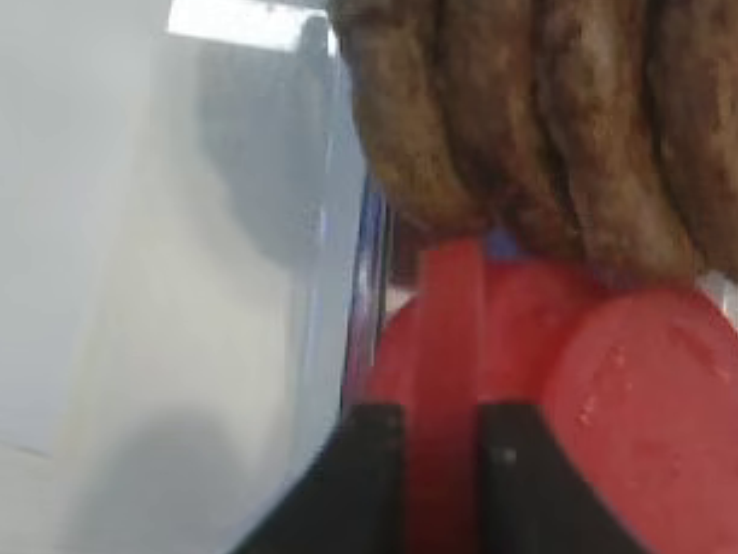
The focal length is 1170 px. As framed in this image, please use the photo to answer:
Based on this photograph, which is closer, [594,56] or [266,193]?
[594,56]

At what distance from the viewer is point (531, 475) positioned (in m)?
0.099

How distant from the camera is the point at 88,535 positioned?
0.894 ft

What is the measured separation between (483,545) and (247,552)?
2.4 cm

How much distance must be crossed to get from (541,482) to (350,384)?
15.2 centimetres

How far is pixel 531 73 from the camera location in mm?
220

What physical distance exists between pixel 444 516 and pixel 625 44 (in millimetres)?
136

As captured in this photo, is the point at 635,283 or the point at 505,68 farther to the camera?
the point at 635,283

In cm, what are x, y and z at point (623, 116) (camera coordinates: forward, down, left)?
(22.2, -3.1, -4.9)

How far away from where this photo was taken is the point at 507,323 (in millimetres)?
237

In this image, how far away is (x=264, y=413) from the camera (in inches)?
10.92

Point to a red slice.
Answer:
(442,437)

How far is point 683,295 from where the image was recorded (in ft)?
0.873

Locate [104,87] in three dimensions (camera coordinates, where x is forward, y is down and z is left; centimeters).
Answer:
(27.5, -4.4, 6.0)

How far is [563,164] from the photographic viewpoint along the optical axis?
22.9cm

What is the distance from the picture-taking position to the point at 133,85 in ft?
0.904

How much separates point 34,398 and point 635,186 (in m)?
0.142

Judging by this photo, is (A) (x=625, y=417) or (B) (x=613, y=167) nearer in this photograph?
(B) (x=613, y=167)
